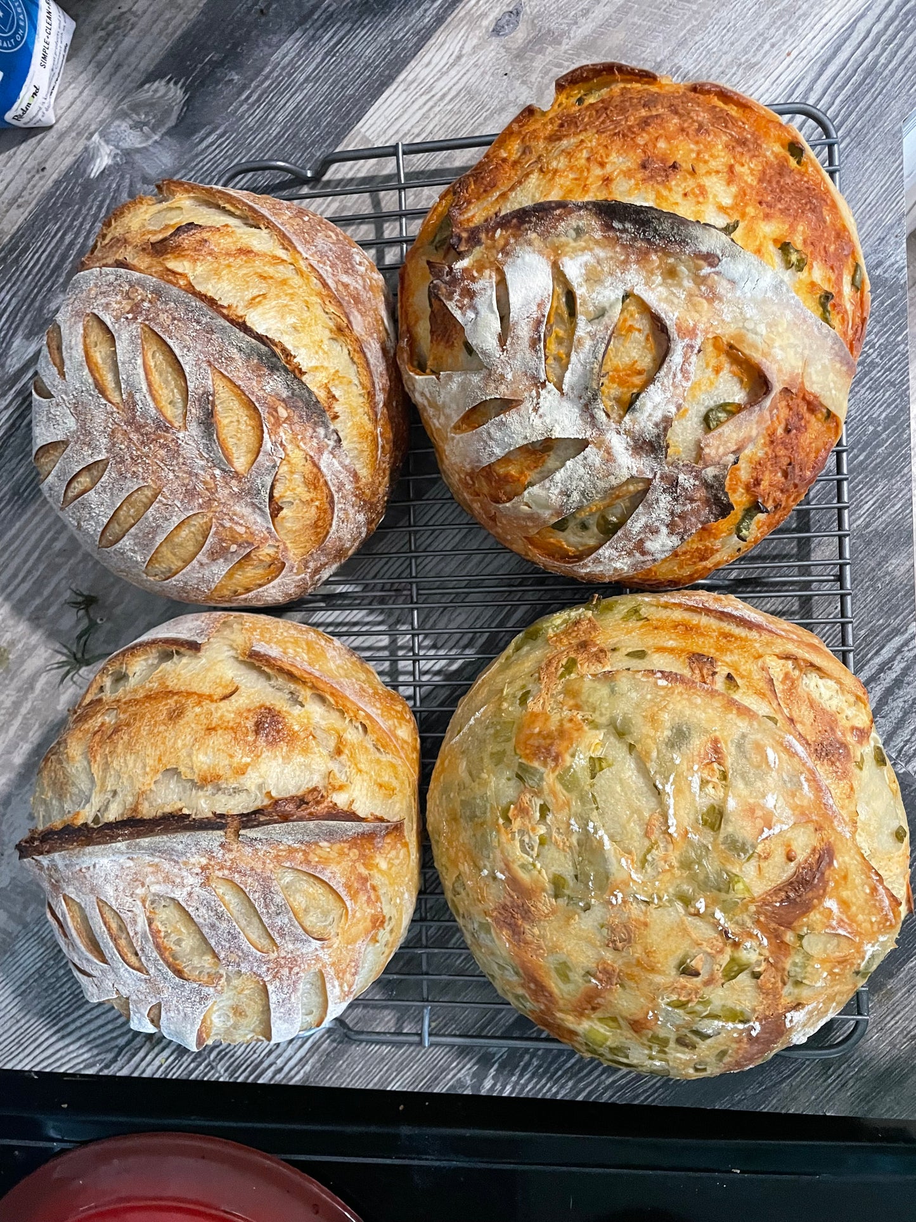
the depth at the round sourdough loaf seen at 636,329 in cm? 42.9 centimetres
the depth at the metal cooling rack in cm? 57.4 centimetres
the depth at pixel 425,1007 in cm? 57.2 centimetres
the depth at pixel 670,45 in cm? 56.1 centimetres
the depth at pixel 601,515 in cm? 45.9 centimetres
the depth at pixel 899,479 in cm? 55.8 centimetres
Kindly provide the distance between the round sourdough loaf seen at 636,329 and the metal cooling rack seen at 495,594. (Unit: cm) 18.5 centimetres
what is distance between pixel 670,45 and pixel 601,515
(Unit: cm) 27.8 centimetres
